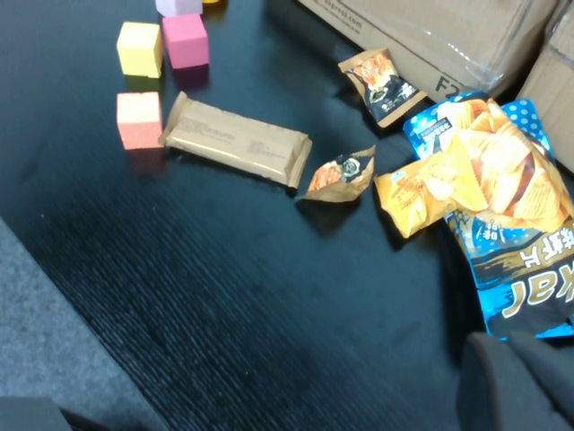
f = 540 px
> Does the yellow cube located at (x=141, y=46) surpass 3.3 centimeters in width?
yes
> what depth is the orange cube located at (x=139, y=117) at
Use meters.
around 0.484 meters
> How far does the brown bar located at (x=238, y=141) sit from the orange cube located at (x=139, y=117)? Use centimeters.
around 8.9 centimeters
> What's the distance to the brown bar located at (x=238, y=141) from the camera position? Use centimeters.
around 49.7 centimeters
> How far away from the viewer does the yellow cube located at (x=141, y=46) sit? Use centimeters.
around 52.6 centimeters
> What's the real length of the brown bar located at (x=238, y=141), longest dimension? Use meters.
around 0.134 meters
